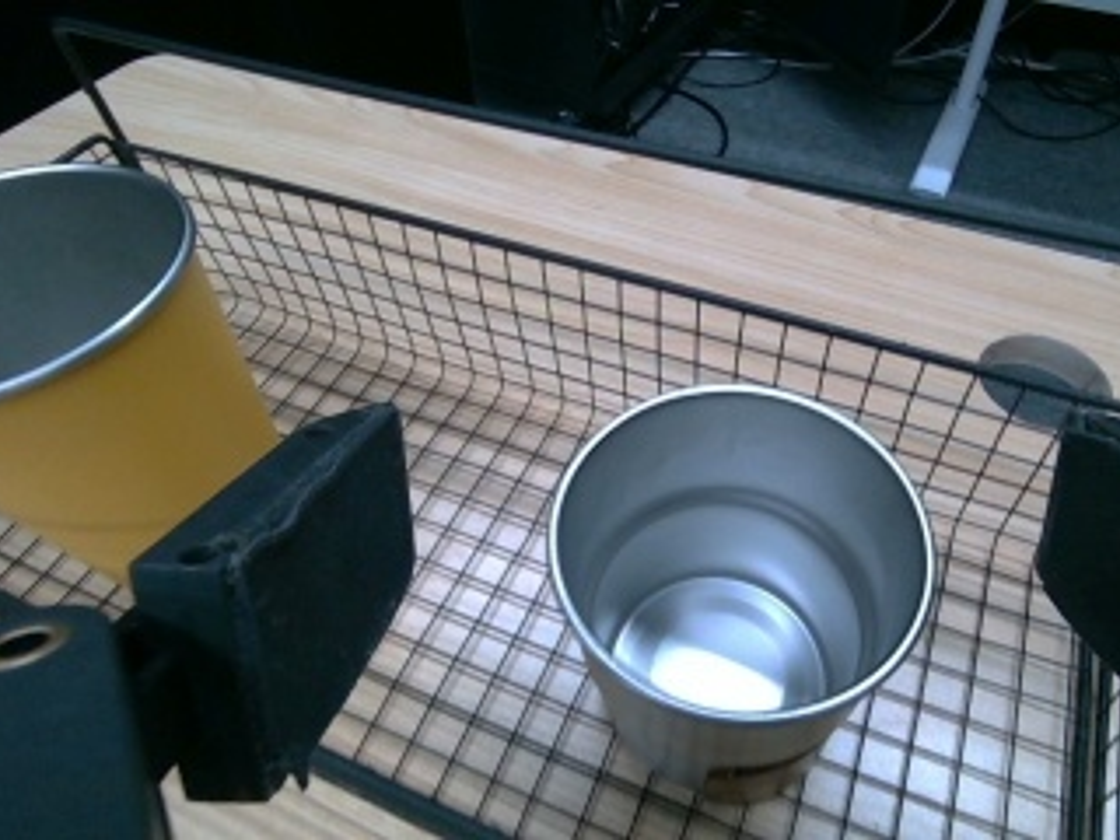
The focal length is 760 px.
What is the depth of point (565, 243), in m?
0.352
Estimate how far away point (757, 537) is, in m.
0.219
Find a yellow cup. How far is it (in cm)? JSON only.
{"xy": [92, 411], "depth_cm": 16.4}
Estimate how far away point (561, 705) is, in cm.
21.7
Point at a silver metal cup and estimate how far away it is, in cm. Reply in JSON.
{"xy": [740, 547], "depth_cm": 22.5}
